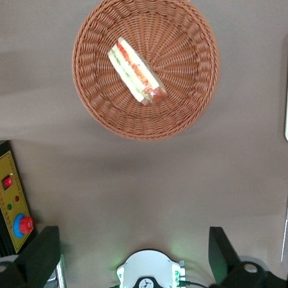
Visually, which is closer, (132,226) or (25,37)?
(25,37)

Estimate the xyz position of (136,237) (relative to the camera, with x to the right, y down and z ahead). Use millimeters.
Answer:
(-22, 266, 721)

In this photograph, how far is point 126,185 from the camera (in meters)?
0.665

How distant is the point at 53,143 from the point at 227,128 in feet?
1.394

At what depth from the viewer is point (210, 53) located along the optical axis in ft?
1.621

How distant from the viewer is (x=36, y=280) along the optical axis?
0.120m

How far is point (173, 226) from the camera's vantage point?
2.311ft

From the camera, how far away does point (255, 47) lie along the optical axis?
53.8cm

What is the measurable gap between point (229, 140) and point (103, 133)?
0.308m

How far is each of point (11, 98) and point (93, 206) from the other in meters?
0.334

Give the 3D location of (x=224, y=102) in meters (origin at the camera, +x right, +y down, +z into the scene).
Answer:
(0.185, -0.097, 0.580)

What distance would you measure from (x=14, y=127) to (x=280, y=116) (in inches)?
24.91

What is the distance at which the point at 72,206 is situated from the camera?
69.3 cm

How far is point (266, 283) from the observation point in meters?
0.095

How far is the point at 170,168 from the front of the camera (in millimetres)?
644

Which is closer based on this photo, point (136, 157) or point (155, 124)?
point (155, 124)

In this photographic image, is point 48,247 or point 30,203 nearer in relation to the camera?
point 48,247
